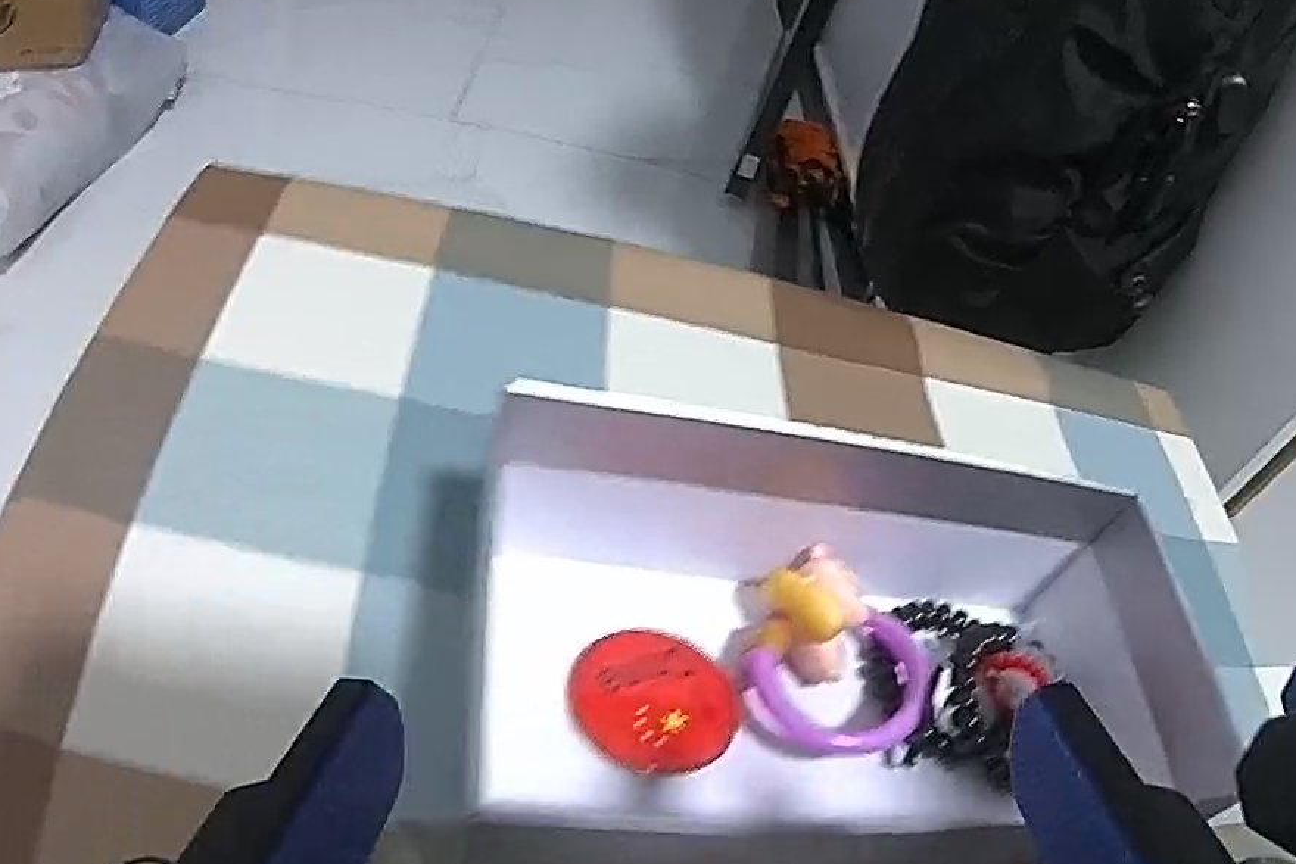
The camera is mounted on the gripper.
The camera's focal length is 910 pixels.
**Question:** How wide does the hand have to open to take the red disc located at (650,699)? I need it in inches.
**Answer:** 1.6 inches

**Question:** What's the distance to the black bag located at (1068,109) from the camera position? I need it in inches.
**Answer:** 18.2 inches

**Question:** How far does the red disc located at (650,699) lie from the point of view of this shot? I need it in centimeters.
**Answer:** 21.5 centimeters

